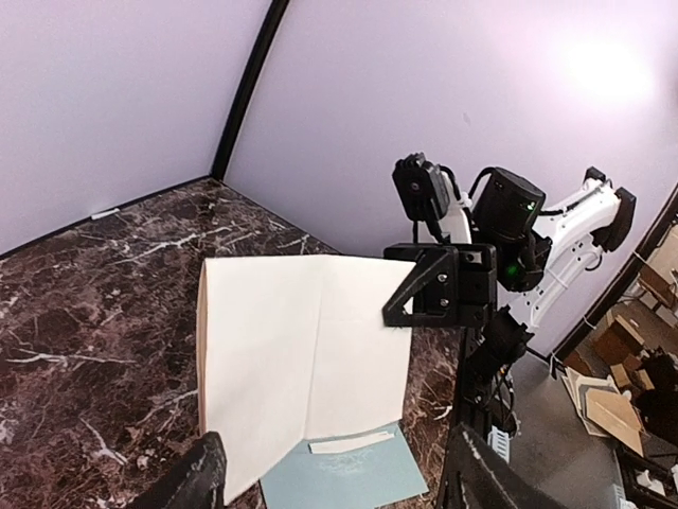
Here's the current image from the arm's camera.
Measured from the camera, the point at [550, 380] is 0.738 meters away.
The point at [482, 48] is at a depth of 0.620 meters.
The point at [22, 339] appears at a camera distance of 0.328 meters.
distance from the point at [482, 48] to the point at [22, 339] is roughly 0.920 meters
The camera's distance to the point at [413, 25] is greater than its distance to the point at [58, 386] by 0.340 meters.
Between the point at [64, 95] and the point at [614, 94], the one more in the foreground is the point at [64, 95].
